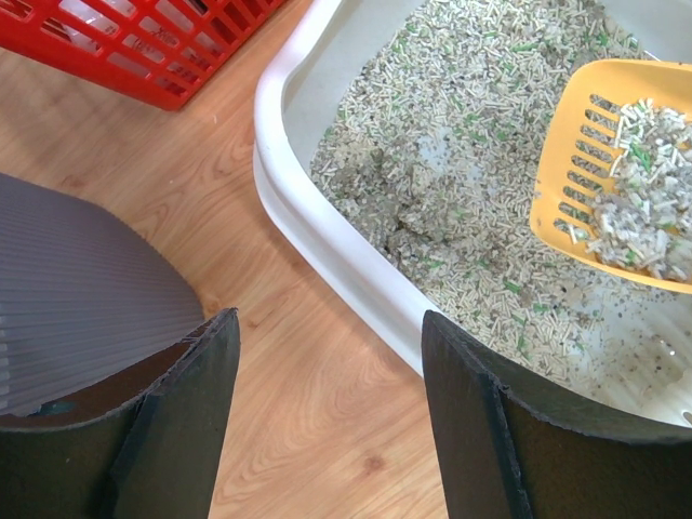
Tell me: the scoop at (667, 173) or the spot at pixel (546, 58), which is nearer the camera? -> Comparing the scoop at (667, 173) with the spot at pixel (546, 58), the nearer to the camera is the scoop at (667, 173).
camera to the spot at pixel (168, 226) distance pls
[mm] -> The z-distance from the camera to the spot at pixel (168, 226) is 389 mm.
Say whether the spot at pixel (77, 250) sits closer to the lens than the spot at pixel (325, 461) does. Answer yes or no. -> yes
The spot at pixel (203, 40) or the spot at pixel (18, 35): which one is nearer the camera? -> Between the spot at pixel (203, 40) and the spot at pixel (18, 35), the one that comes first in depth is the spot at pixel (18, 35).
